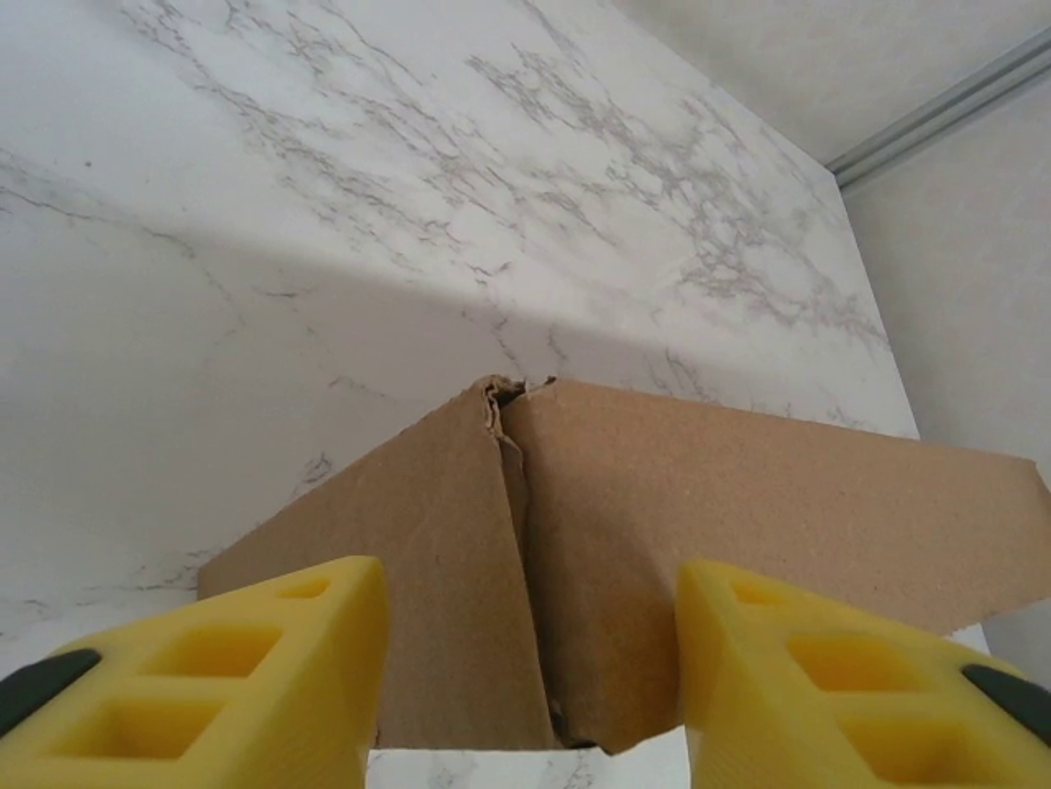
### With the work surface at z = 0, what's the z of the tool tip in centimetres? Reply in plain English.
I'd estimate 14.7 centimetres.

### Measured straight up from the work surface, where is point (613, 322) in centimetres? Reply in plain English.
It's 0.0 centimetres up.

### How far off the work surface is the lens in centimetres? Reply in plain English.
The camera is at 22.4 centimetres.

